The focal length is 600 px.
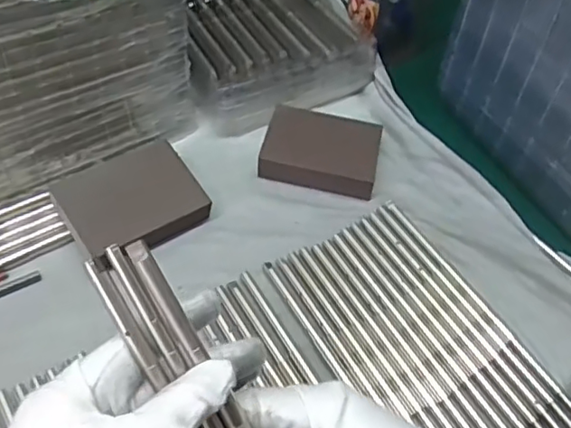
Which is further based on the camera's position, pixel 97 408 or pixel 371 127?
pixel 371 127

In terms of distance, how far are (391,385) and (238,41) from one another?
0.335 metres

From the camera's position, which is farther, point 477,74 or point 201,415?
point 477,74

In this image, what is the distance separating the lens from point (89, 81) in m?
0.438

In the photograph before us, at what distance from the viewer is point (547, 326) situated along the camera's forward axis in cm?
42.6

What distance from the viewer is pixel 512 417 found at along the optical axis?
1.259 feet

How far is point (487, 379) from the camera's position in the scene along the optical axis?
399mm

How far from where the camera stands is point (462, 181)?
1.634 ft

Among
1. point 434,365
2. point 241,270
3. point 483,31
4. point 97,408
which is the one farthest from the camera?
point 483,31

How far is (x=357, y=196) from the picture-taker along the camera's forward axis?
49.1 cm

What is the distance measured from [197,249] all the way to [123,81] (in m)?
0.139

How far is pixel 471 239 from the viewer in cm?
46.6

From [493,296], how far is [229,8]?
0.365 m

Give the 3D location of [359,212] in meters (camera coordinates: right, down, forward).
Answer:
(0.060, -0.001, 0.485)

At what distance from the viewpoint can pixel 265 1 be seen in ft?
1.945

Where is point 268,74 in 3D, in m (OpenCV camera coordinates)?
(-0.015, -0.124, 0.531)

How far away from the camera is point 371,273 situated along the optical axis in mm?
447

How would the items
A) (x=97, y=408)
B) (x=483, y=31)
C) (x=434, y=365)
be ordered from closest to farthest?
(x=97, y=408)
(x=434, y=365)
(x=483, y=31)

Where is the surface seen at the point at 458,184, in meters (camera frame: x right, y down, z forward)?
(0.146, -0.025, 0.498)

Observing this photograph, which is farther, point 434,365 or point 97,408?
point 434,365

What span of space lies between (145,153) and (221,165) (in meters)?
0.065

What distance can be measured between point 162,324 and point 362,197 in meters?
0.273

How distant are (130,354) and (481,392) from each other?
0.816 feet
